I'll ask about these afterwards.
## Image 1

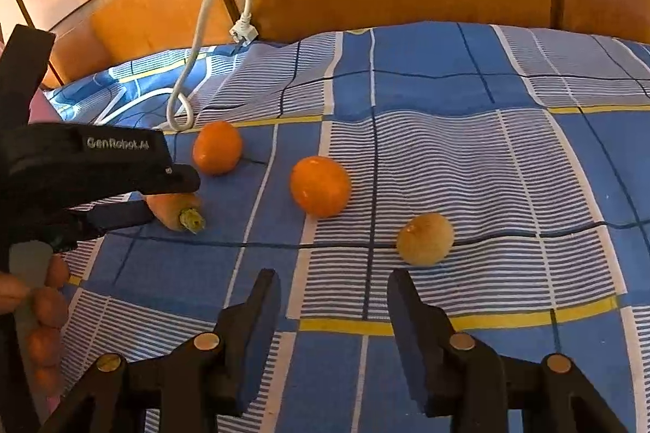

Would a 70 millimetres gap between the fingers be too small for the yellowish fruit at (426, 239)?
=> no
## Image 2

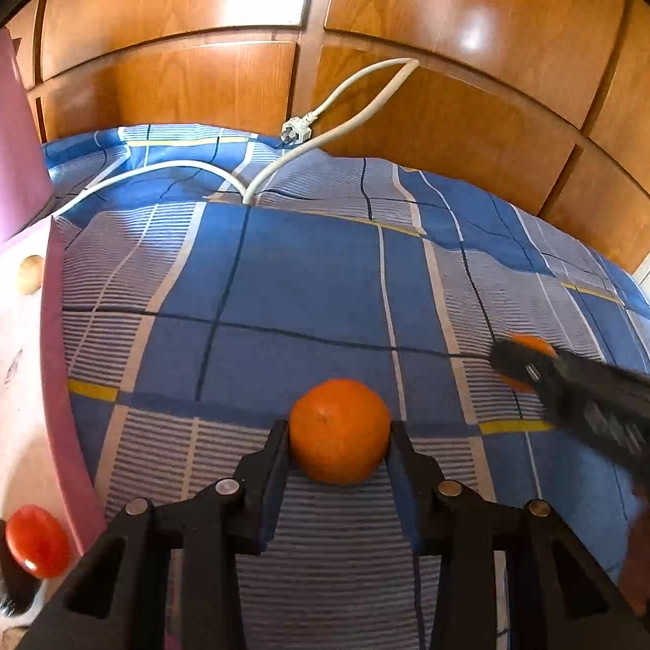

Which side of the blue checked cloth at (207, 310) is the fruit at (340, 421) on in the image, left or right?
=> right
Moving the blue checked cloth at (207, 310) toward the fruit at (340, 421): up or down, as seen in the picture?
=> down
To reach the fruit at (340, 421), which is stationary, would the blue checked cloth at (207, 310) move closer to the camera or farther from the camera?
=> closer
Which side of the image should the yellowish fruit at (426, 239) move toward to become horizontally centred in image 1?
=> left
